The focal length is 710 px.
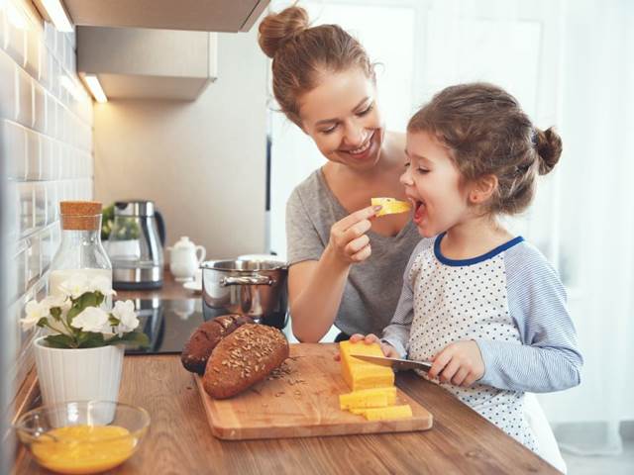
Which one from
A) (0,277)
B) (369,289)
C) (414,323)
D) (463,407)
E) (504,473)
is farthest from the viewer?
(369,289)

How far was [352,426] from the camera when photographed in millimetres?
968

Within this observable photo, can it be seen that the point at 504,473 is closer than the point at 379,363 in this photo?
Yes

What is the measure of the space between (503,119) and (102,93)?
158 centimetres

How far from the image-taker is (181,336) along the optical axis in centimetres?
153

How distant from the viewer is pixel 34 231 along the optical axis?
1.24 m

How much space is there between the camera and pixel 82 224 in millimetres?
1126

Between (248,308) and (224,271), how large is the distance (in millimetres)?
98

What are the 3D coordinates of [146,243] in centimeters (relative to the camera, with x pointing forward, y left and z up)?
(225, 54, -2)

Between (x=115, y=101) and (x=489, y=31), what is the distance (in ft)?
5.60

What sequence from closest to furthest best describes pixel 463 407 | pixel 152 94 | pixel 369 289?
pixel 463 407 → pixel 369 289 → pixel 152 94

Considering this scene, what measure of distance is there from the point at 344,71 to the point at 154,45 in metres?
0.74

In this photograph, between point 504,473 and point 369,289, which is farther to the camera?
point 369,289

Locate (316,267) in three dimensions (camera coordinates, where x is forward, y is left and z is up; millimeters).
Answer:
(1593, 1, -68)

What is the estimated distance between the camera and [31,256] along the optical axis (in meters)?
1.21

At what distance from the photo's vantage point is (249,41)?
2.77 m

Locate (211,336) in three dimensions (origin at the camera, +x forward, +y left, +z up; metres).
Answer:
(1.17, 0.17, -0.16)

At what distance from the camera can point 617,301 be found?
3404 millimetres

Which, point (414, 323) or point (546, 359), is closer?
point (546, 359)

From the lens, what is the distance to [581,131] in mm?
3361

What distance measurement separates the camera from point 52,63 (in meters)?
1.54

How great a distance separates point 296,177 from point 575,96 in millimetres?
1381

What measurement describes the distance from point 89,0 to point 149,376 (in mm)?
707
